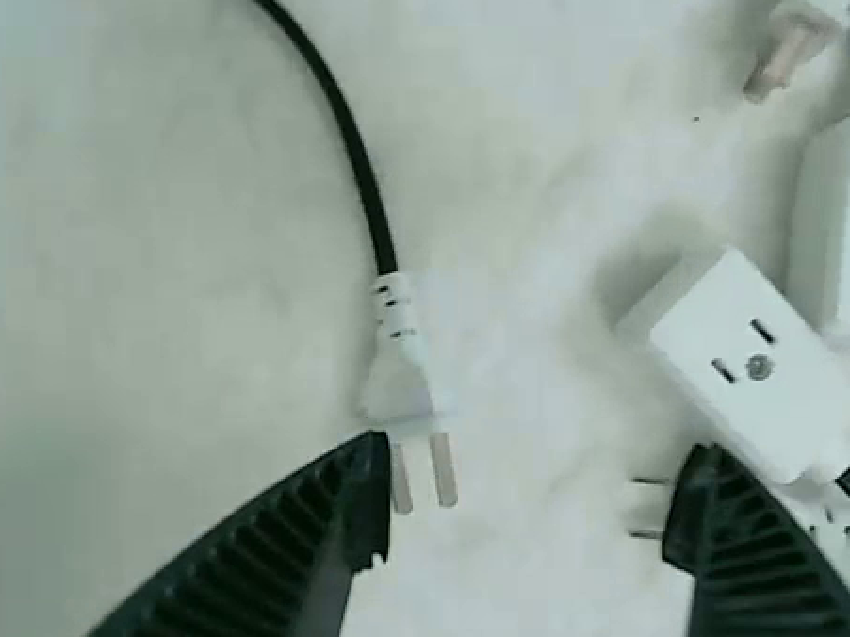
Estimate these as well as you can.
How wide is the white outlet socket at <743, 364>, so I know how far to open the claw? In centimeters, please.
That'd be about 2.9 cm.
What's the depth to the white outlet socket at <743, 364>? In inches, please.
It's about 7.0 in away.
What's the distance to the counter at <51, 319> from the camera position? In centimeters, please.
Around 19.0 cm.
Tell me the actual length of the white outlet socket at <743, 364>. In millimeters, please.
58 mm or so.
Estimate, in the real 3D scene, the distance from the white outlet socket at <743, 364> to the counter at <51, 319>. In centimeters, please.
Approximately 15.1 cm.
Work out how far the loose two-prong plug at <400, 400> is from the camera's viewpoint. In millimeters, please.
That's 194 mm.
